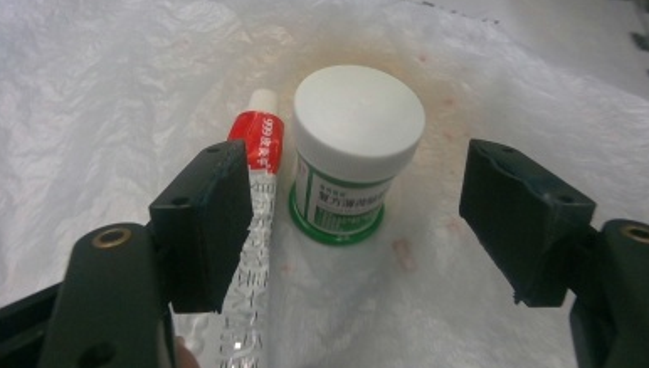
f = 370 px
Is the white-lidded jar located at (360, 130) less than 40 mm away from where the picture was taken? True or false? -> false
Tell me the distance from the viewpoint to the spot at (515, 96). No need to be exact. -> 21 cm
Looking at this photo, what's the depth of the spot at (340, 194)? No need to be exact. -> 12 cm
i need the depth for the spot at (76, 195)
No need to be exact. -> 14 cm
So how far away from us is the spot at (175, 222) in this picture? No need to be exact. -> 7 cm
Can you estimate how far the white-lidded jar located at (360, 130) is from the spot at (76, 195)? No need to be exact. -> 11 cm
